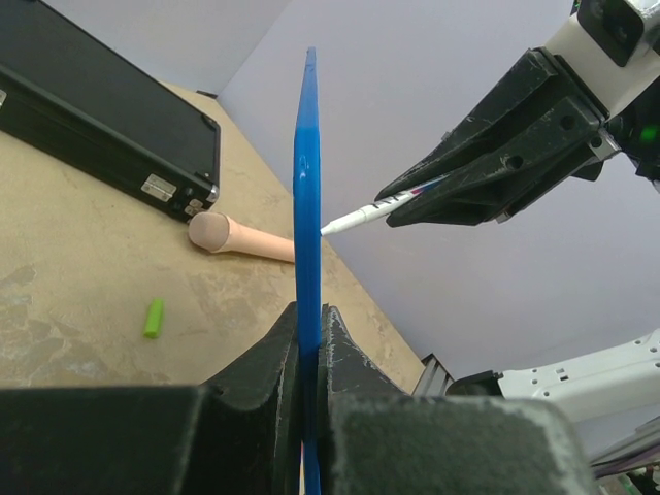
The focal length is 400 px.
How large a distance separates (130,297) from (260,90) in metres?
0.637

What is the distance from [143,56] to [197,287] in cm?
49.9

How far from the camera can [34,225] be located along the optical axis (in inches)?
13.66

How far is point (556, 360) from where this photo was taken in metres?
0.687

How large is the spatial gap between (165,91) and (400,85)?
418 mm

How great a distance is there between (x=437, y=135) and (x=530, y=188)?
1.651 feet

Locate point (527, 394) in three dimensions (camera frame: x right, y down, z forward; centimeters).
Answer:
(20.9, 15.8, 43.7)

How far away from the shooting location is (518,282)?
2.300ft

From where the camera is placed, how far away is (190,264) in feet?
1.511

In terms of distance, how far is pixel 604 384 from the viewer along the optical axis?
40.8 centimetres

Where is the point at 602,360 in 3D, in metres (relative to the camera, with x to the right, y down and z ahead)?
(0.286, 0.118, 0.427)

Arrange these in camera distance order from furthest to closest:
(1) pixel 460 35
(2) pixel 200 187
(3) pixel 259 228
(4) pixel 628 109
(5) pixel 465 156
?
(1) pixel 460 35, (3) pixel 259 228, (2) pixel 200 187, (4) pixel 628 109, (5) pixel 465 156

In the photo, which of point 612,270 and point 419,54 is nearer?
point 612,270

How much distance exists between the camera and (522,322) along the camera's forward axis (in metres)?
0.704

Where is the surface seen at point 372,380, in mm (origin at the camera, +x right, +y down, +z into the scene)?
(7, 26, 81)

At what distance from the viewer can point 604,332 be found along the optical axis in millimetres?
654

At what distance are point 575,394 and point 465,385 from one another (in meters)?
0.115

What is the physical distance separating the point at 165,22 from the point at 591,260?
819 mm

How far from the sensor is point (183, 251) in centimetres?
46.7

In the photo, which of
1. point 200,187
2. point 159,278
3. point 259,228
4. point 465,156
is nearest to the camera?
point 465,156

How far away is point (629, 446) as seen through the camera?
0.630 m

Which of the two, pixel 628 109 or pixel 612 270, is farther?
pixel 612 270

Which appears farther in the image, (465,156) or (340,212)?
(340,212)
